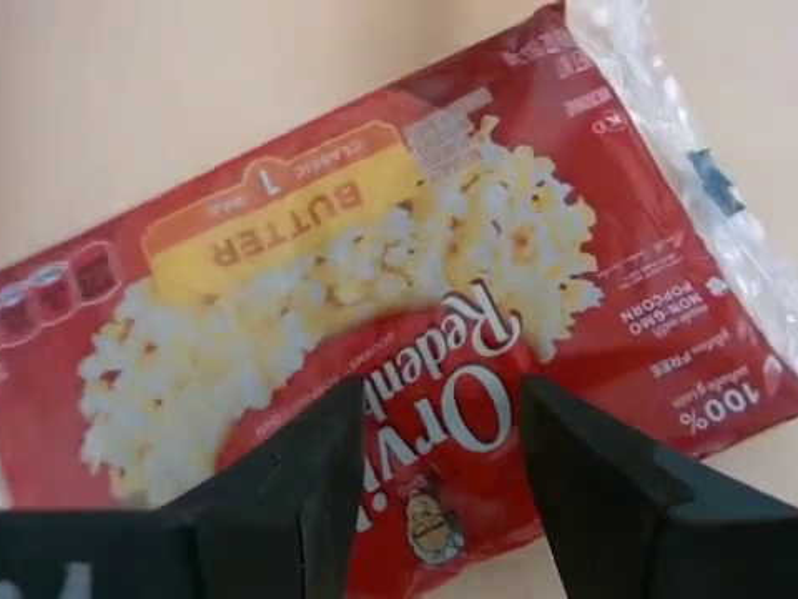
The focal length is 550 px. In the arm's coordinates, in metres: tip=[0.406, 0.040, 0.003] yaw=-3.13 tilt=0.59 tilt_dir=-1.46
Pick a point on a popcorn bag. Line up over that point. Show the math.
Popcorn bag: pixel (454, 243)
Where the gripper would land: (452, 395)
Error right in the picture ≈ 0.001 m
Error up in the picture ≈ 0.031 m
Picture right, in the arm's axes = (cos(yaw), sin(yaw)) = (cos(-3.13), sin(-3.13)) = (-1.000, -0.012)
Picture up, in the arm's axes = (-sin(yaw), cos(yaw)) = (0.012, -1.000)
Move = error right × picture right + error up × picture up = 0.001 × (-1.000, -0.012) + 0.031 × (0.012, -1.000) = (-0.001, -0.031) m
Target = tip + move = (0.406, 0.040) + (-0.001, -0.031) = (0.405, 0.009) m
Distance to move = √((-0.001)² + (-0.031)²) = 0.031 m
Lined up before the move (within 0.02 m)? 0.031 ≥ 0.02, so no
